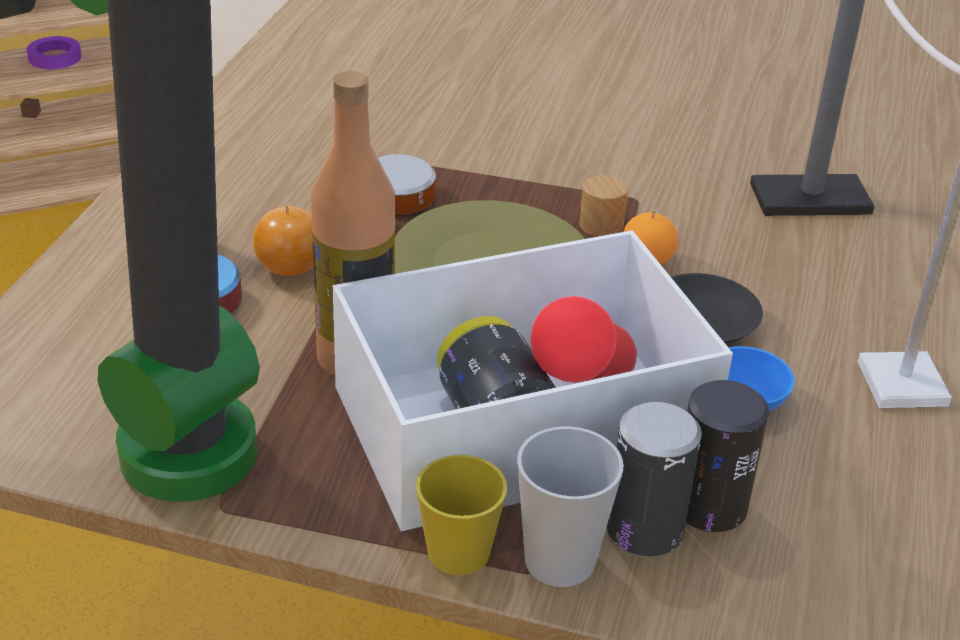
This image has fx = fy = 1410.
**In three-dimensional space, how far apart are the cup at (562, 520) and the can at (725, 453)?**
0.16m

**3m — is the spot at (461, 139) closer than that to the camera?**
yes

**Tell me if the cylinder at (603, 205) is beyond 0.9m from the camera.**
yes

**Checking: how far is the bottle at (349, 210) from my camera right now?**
1.24m

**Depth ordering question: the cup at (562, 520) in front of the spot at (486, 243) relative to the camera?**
yes

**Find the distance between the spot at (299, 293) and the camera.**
1.46m

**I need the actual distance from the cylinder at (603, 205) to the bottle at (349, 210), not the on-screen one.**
0.39m

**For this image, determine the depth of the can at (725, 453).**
1.15m

